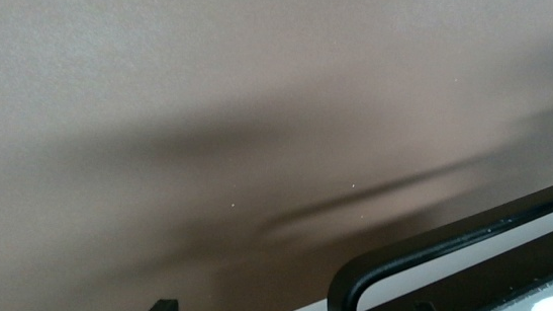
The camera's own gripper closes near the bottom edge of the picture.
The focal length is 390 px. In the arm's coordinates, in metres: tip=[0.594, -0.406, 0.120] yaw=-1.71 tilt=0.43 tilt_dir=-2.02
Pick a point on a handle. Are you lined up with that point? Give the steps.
Handle: at (398, 257)
Where the gripper would land: (232, 214)
Offset right in the picture ≈ 0.041 m
Offset up in the picture ≈ 0.021 m (measured in the arm's xy plane; from this camera angle, the point appears below the landing spot)
Picture right, in the arm's axes = (cos(yaw), sin(yaw)) = (cos(-1.71), sin(-1.71)) = (-0.139, -0.990)
Picture up, in the arm's axes = (-sin(yaw), cos(yaw)) = (0.990, -0.139)
Move = offset right · picture right + offset up · picture up = 0.041 · (-0.139, -0.990) + 0.021 · (0.990, -0.139) = (0.015, -0.044) m
Goal = tip + move = (0.594, -0.406) + (0.015, -0.044) = (0.609, -0.450) m
Length of the move = √(0.015² + (-0.044)²) = 0.046 m
Lined up (within 0.02 m)? 0.046 ≥ 0.02, so no
